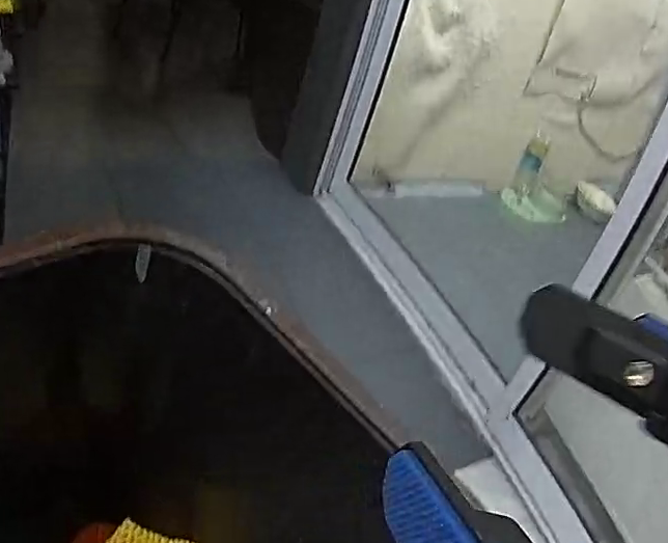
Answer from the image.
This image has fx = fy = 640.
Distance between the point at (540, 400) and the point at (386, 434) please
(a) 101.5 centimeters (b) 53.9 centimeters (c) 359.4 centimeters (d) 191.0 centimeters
a
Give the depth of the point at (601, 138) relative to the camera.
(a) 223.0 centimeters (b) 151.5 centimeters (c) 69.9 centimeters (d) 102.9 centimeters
a
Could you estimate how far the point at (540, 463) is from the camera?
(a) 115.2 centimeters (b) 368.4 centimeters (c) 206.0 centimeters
a
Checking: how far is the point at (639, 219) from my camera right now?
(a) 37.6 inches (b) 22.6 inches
a
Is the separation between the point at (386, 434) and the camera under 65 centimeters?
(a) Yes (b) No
a
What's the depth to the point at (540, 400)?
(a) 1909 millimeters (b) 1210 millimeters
b
